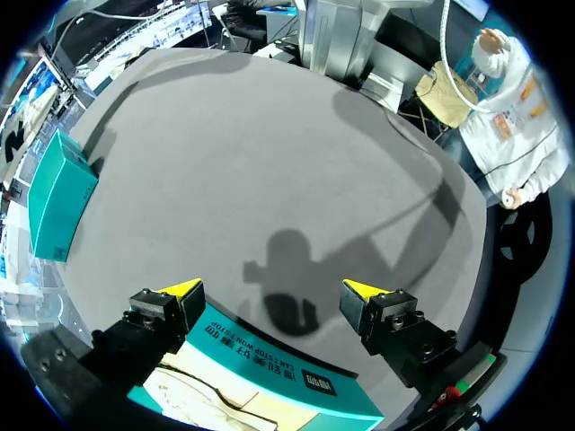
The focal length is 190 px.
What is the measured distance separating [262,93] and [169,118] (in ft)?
0.82

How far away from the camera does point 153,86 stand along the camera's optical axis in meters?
0.43

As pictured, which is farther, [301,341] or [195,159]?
[195,159]

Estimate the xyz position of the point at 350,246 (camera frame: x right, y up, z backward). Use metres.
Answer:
(0.121, -0.055, -0.315)

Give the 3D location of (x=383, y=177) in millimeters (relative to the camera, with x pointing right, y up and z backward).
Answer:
(211, 79, -351)

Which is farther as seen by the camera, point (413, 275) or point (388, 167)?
point (388, 167)

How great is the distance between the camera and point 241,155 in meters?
0.35

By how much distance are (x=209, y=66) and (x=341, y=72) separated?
576 millimetres

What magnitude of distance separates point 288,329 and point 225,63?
72.6 cm

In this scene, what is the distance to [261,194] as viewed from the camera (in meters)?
0.34

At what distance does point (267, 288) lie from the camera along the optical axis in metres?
0.29

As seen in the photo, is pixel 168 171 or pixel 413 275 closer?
pixel 413 275

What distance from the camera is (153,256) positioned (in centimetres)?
30.0

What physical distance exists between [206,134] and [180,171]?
102mm

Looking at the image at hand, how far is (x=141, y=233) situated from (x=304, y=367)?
0.39 metres

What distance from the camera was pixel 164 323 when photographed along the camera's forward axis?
57 millimetres

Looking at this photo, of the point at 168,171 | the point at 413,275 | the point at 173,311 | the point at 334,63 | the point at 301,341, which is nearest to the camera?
the point at 173,311

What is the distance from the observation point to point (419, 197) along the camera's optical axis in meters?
0.34

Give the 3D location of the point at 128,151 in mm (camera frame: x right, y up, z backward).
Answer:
(-403, 169, -361)

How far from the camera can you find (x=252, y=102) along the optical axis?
1.291 feet

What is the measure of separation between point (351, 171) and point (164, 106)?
1.711ft

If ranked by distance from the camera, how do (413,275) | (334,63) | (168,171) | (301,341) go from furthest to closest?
(334,63)
(168,171)
(413,275)
(301,341)

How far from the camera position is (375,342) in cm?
6.6
